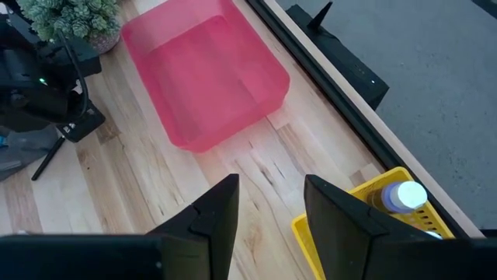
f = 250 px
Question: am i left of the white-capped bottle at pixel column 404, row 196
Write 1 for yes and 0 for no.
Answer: 1

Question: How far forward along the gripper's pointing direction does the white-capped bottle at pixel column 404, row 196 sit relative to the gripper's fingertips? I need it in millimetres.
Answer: 121 mm.

